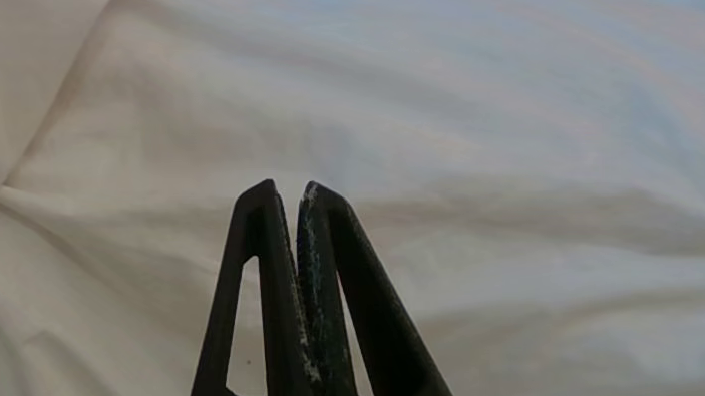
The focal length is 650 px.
1. How far from the camera would you say the spot at x=107, y=38 is (centimeters)? No need to be exact.
37 cm
2. What's the depth to the spot at x=662, y=246 (centimeters)? No need to be exact.
34 cm
3. What is the distance between the camera and the spot at x=375, y=190 (centimeters)? No need to be exact.
34 cm
4. Tell me if the spot at x=603, y=309 is beyond 13 cm from the camera. Yes or no?
yes
5. What is the depth value of the spot at x=458, y=334 (centimeters)? No need to be exact.
31 cm
6. Find the depth of the spot at x=546, y=375. Use centimeters. No need to be exact.
30 cm
